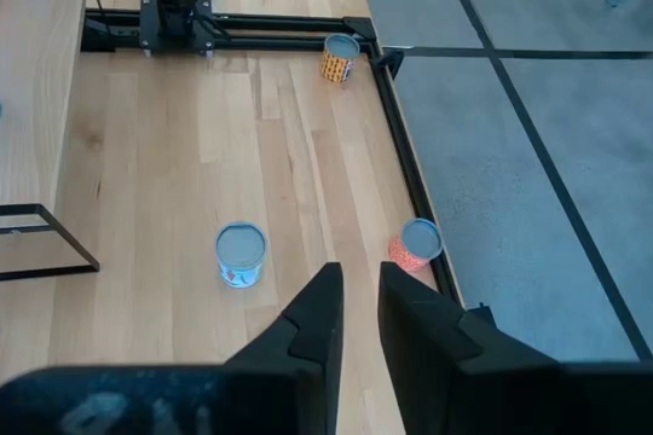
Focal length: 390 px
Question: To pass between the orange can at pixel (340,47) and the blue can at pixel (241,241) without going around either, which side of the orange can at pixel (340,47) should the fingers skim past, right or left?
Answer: left

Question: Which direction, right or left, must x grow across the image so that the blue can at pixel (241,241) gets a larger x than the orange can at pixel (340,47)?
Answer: left

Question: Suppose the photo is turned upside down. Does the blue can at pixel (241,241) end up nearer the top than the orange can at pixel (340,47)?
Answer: yes

